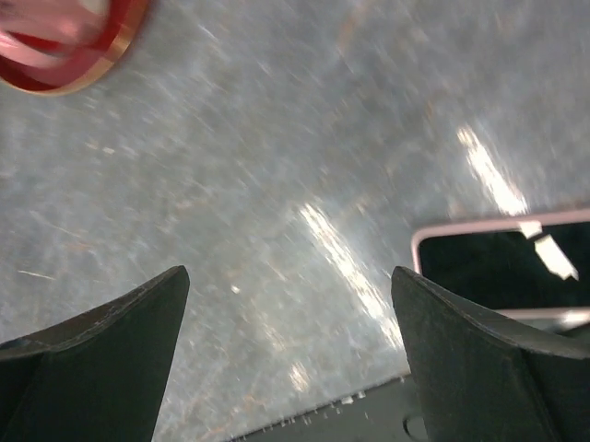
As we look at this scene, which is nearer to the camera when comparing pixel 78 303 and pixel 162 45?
pixel 162 45

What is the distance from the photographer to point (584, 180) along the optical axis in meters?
0.249

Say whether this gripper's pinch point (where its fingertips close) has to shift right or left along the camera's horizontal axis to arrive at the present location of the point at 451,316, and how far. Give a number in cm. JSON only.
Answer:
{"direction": "right", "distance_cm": 4.2}

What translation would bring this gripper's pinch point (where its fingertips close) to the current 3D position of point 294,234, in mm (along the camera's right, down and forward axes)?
(3, -9, 187)

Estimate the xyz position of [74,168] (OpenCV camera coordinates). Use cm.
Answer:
(-25.4, -6.1, 41.3)

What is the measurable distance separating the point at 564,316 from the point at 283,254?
0.229 metres

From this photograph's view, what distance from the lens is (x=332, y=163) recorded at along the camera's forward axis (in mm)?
308

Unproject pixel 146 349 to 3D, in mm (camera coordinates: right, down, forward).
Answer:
(-44, 38, 107)

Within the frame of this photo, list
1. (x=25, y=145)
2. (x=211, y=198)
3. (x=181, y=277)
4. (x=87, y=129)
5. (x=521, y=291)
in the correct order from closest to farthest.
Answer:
(x=181, y=277)
(x=521, y=291)
(x=211, y=198)
(x=87, y=129)
(x=25, y=145)

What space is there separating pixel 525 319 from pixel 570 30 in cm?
20.3

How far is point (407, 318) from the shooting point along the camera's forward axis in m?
0.128

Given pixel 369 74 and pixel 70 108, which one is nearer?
pixel 369 74

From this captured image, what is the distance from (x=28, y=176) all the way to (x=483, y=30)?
0.509m

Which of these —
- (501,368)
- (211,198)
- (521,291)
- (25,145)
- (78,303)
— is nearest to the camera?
(501,368)

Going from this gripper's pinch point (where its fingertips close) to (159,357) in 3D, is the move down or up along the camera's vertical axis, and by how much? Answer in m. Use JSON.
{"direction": "down", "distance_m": 0.024}

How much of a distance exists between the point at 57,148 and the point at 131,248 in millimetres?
145

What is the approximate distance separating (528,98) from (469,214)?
90 millimetres

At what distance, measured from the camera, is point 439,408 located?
101 millimetres

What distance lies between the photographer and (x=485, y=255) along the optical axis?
27.4 centimetres

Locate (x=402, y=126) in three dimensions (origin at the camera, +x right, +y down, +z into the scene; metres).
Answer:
(0.085, -0.075, 0.282)

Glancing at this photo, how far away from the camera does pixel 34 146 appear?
427 millimetres

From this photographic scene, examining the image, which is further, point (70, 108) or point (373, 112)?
point (70, 108)

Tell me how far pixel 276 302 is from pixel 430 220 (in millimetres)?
168

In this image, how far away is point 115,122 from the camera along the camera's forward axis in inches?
14.85

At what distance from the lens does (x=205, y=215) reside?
1.200 ft

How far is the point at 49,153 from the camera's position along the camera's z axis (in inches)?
16.59

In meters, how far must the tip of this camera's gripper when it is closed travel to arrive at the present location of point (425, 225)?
0.183
